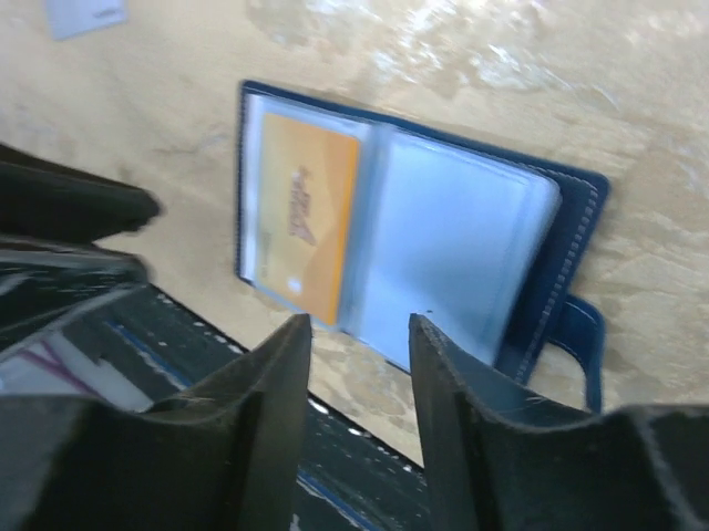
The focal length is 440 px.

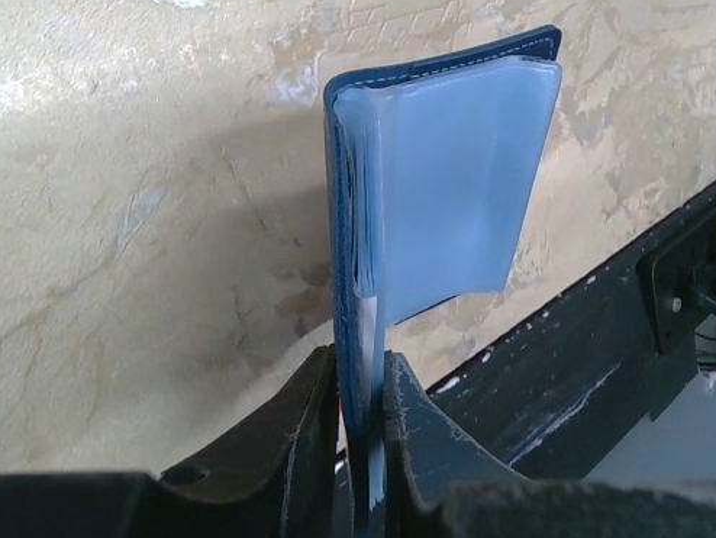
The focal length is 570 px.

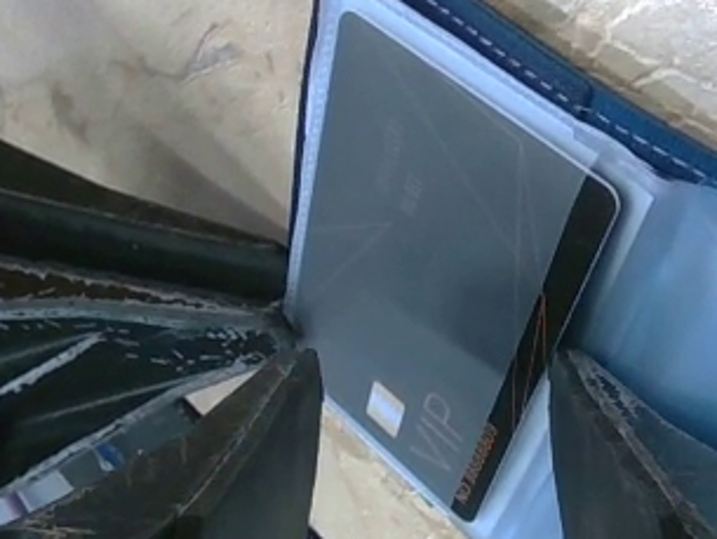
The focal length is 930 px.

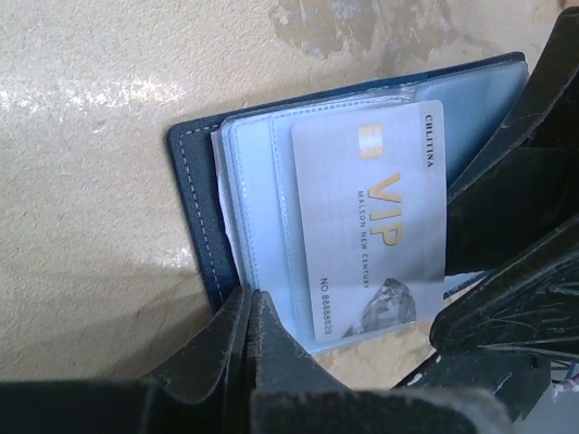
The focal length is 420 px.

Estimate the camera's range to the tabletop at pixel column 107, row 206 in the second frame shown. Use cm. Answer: 17.3 cm.
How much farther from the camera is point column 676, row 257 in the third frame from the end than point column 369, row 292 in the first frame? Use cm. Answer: 16.5 cm.
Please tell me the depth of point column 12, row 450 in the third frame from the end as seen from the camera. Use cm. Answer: 16.7 cm.
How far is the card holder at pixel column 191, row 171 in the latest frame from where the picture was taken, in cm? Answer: 13.0 cm.
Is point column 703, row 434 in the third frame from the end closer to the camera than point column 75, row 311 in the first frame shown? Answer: Nope.
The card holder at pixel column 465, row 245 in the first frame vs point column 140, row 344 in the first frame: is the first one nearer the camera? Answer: Yep.
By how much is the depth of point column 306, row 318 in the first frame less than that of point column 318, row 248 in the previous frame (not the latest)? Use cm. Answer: 3.8 cm.
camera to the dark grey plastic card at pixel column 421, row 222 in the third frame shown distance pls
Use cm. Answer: 15.3 cm.
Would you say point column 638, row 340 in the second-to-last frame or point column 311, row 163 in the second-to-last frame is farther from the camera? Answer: Point column 311, row 163 in the second-to-last frame.
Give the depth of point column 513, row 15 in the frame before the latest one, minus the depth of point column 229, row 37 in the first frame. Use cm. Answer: -6.0 cm.
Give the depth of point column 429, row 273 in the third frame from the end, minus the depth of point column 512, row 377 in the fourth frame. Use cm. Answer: -14.6 cm.
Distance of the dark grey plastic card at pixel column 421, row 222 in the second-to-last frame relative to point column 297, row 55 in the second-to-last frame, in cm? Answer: 4.8 cm.
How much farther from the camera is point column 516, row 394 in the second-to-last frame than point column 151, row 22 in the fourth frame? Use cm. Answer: 3.1 cm.
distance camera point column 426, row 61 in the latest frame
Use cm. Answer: 21.8 cm.
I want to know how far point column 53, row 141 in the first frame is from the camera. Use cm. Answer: 31.6 cm.
